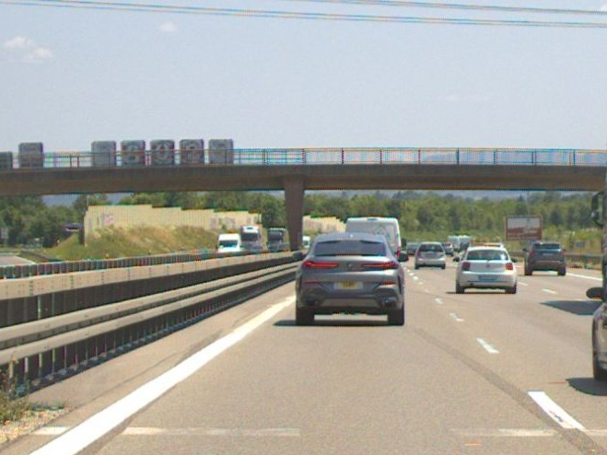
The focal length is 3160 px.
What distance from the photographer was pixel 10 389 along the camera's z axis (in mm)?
26156

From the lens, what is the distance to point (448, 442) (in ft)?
75.5

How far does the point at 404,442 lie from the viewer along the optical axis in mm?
22968

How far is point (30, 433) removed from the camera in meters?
24.1

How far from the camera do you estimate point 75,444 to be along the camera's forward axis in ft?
74.8

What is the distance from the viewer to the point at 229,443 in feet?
74.3
